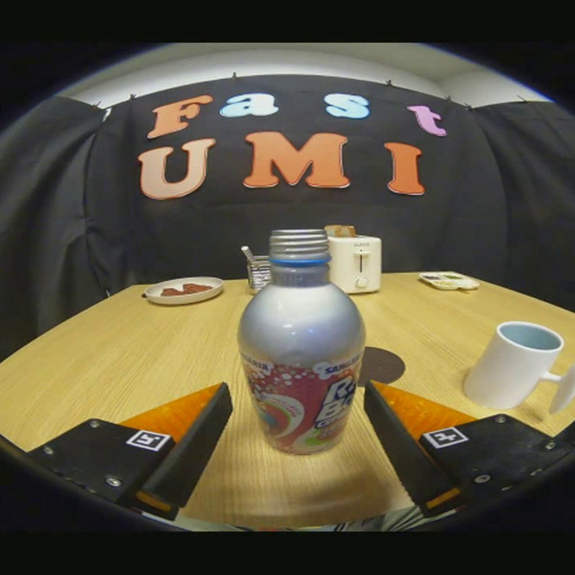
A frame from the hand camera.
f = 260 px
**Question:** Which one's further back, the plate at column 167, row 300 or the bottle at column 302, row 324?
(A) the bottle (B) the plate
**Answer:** B

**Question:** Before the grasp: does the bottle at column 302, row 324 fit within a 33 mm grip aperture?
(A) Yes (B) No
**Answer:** B

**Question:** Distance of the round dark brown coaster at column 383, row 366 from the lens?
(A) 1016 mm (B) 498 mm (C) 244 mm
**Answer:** C

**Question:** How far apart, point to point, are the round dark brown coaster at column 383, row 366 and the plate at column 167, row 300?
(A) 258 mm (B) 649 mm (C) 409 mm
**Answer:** C

